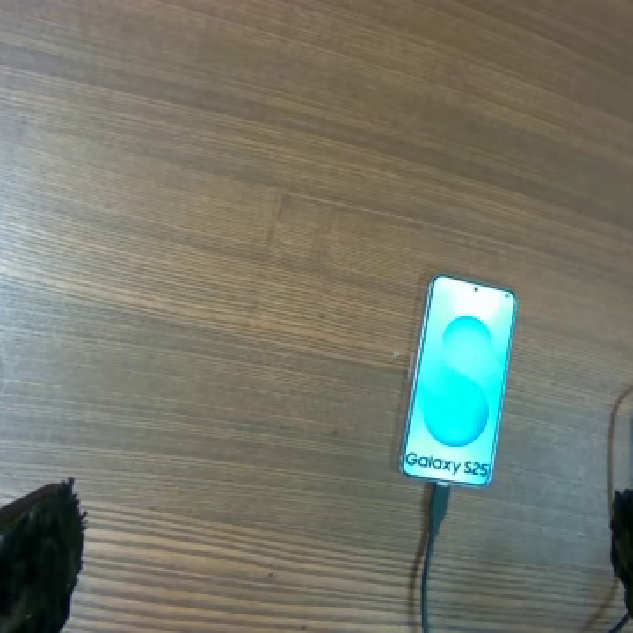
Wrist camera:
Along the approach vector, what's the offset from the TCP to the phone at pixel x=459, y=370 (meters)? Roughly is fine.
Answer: Around 0.29 m
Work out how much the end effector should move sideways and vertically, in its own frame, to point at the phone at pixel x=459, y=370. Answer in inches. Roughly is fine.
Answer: Right by 3 in and down by 6 in
